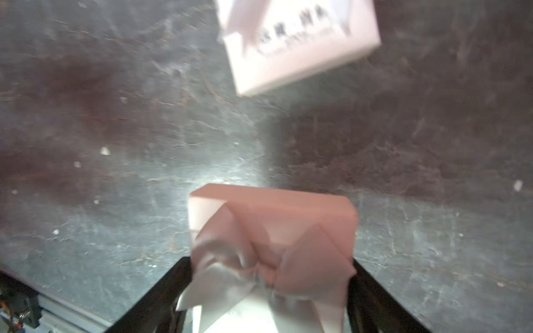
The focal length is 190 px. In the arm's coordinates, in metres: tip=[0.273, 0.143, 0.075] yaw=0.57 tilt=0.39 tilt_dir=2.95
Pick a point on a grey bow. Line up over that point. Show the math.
Grey bow: pixel (306, 275)
Going straight down, the gripper lands at: (264, 269)
Offset right in the image ≈ 0.022 m
Offset up in the image ≈ 0.013 m (as if seen from straight overhead; perspective puts the point's pixel below the landing spot)
Image right, in the arm's axes = (cos(yaw), sin(yaw)) = (cos(0.57), sin(0.57)) = (0.842, 0.540)
Image up, in the arm's axes = (-sin(yaw), cos(yaw)) = (-0.540, 0.842)
Move = offset right × image right + offset up × image up = 0.022 × (0.842, 0.540) + 0.013 × (-0.540, 0.842) = (0.012, 0.023) m
Goal = tip + move = (0.273, 0.143) + (0.012, 0.023) = (0.285, 0.166) m
Length of the move = √(0.012² + 0.023²) = 0.026 m
Lined up before the move (within 0.02 m)? 0.026 ≥ 0.02, so no
